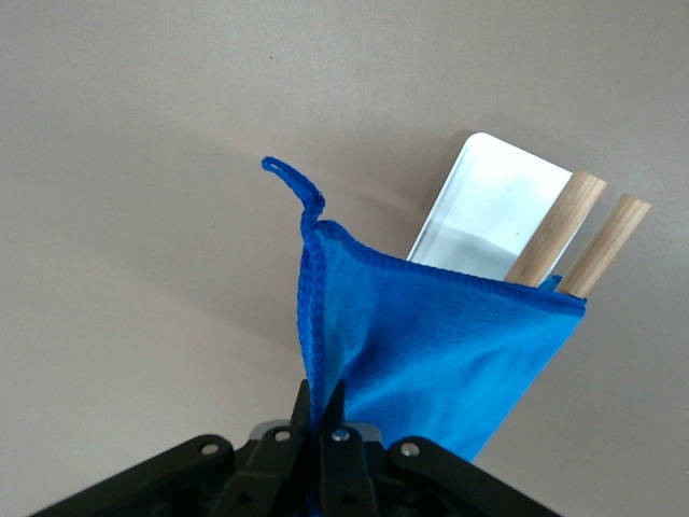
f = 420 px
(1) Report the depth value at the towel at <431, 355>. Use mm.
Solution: 182
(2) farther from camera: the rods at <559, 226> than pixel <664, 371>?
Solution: No
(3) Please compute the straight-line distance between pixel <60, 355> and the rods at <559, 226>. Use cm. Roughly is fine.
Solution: 45
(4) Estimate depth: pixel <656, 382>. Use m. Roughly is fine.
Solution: 0.36
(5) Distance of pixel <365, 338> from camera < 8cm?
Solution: No
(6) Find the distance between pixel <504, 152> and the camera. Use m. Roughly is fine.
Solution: 0.31
